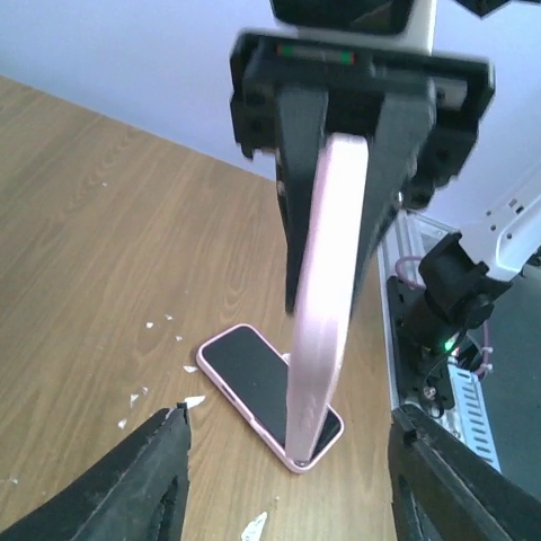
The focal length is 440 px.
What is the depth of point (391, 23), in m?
0.15
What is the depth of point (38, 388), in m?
0.36
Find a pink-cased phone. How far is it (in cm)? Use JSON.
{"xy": [322, 309], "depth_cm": 9.7}
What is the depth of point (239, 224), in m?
0.60
